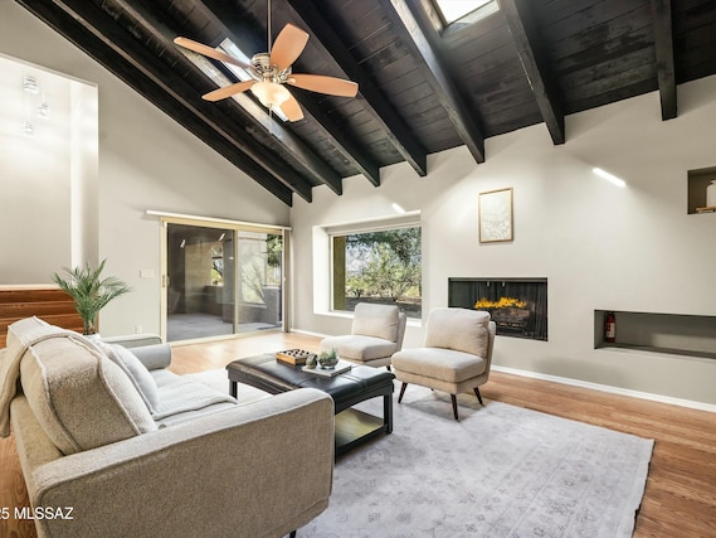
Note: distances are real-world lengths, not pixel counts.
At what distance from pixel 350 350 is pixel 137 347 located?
184 cm

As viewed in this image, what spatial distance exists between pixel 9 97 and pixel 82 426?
7.95 meters

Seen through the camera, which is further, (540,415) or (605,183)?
(605,183)

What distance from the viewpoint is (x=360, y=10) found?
10.8 feet

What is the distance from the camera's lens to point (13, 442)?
8.08 ft

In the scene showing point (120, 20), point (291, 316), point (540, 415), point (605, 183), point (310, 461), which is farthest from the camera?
point (291, 316)

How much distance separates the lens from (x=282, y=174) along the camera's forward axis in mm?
6209

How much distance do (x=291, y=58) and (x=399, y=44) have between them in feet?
5.23

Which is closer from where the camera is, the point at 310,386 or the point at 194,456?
the point at 194,456

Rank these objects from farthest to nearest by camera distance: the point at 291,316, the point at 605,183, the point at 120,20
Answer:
the point at 291,316
the point at 120,20
the point at 605,183

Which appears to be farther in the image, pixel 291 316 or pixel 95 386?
pixel 291 316

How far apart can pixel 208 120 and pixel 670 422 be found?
6.04 metres

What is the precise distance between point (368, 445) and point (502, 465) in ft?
2.78

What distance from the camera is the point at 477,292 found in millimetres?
4632

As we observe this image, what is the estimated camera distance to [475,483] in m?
1.99

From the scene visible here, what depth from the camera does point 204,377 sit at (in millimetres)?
4002

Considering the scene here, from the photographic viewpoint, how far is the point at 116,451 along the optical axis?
105cm

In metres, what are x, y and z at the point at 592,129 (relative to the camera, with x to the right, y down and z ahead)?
(2.36, -1.40, 3.60)

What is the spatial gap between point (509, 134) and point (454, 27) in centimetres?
141

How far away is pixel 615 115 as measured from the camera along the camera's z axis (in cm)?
346

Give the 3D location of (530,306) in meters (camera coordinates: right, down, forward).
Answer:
(2.01, 0.44, 4.18)

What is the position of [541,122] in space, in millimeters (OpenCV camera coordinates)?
(2003, -1586, 3903)

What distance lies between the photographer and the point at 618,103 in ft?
11.3
